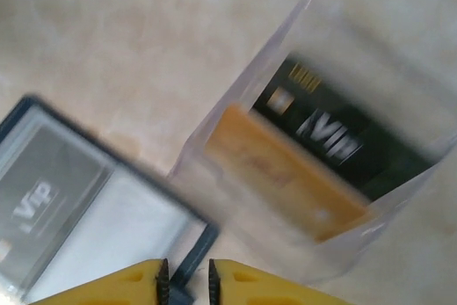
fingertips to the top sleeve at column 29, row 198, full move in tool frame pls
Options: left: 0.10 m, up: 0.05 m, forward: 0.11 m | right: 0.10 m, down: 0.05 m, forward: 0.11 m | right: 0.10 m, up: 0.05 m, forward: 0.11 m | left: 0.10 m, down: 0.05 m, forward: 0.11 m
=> left: 0.10 m, down: 0.05 m, forward: 0.11 m
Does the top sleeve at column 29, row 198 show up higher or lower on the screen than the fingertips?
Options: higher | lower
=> higher
